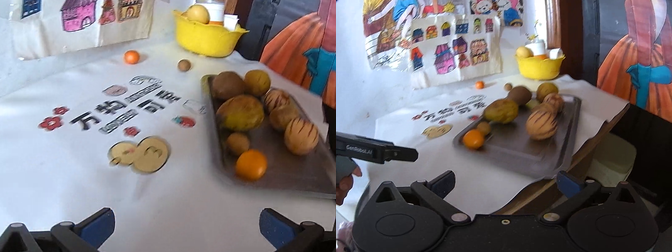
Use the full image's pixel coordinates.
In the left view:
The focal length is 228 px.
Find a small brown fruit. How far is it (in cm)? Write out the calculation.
Position in the image: (237, 143)
Edge pixels: (230, 150), (246, 135)
Apparent span = √((246 - 230)² + (150 - 135)²) = 22 px
Actual span ≈ 2.8 cm
Distance from the camera = focal length · actual span / apparent span = 228 · 2.8 / 22 = 29.0 cm
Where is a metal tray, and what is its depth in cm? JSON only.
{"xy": [307, 175], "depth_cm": 27.7}
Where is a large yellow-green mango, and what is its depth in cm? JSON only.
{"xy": [242, 113], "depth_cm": 28.7}
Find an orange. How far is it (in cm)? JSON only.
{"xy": [251, 165], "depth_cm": 23.5}
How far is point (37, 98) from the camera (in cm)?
27.8
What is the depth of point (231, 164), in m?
0.26
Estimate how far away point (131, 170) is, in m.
0.22
